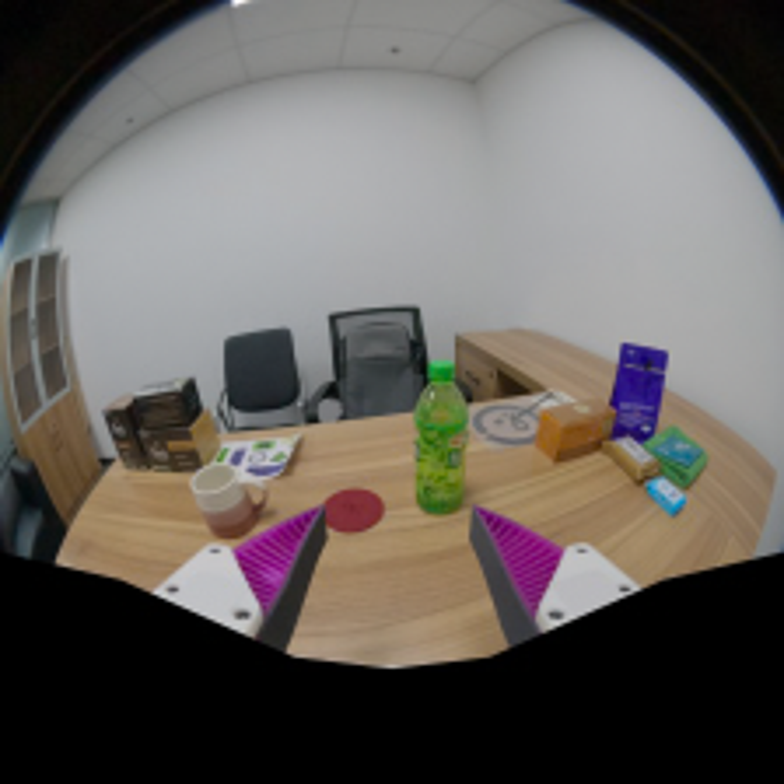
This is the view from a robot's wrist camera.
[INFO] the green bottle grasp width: 6 centimetres
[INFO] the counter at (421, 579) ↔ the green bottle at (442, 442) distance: 16 centimetres
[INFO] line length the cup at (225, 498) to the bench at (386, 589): 22 centimetres
